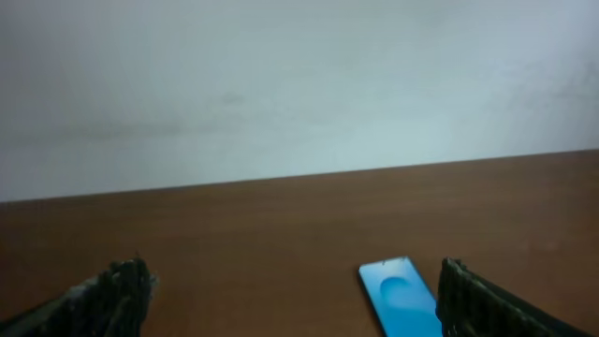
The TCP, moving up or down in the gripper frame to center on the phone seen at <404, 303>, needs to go 0.23 m down.
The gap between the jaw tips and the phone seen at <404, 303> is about 0.32 m.
